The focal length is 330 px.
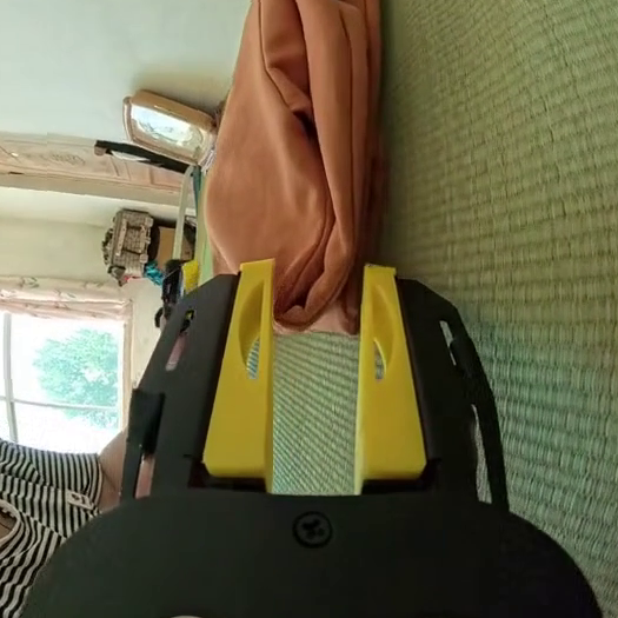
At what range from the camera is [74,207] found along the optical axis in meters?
2.284

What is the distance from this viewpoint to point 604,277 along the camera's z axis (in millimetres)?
86

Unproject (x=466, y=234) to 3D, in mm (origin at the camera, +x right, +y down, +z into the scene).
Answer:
(76, -34, 144)

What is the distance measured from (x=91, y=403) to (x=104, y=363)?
0.493 meters

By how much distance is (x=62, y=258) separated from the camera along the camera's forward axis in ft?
8.764

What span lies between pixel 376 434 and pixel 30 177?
2.776 meters

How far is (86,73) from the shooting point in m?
0.746

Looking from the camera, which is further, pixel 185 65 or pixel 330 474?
pixel 185 65

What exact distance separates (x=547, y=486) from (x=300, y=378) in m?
0.217

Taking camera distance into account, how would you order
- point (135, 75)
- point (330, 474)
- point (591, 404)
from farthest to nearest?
point (135, 75), point (330, 474), point (591, 404)

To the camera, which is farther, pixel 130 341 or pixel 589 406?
pixel 130 341

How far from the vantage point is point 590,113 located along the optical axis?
8.2 centimetres

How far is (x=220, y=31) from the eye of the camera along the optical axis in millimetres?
640

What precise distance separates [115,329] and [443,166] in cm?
355.0

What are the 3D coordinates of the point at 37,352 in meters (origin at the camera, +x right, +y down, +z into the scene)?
(-2.833, 0.533, 2.773)

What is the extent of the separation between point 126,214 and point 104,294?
954mm

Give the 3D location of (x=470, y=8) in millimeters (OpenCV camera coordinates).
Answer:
(92, -166, 122)

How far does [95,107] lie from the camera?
3.106 feet

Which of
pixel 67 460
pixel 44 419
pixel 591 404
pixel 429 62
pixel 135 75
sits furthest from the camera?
pixel 44 419

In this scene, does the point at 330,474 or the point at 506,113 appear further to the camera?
the point at 330,474

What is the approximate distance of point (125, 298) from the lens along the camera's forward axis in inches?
114.63

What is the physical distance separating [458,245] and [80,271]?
137.34 inches

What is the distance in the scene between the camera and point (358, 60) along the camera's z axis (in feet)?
0.526
